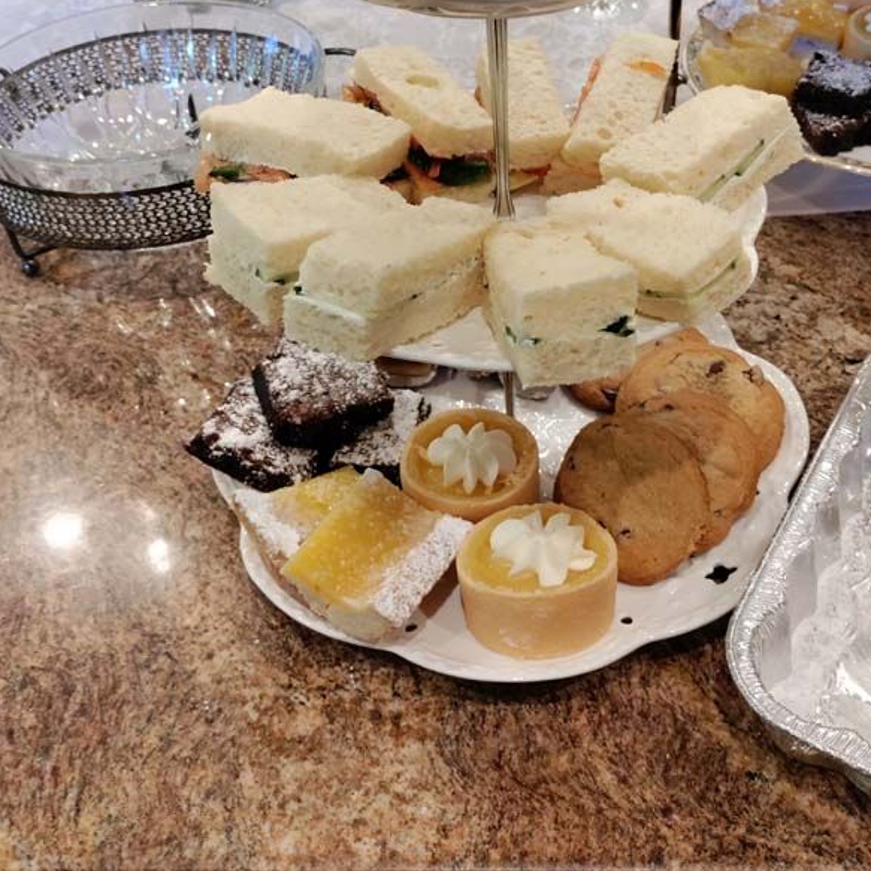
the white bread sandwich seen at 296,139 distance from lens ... 29in
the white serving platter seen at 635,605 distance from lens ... 28in
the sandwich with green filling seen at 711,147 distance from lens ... 28in
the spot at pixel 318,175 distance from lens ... 28in
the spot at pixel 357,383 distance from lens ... 31in
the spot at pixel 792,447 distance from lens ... 31in
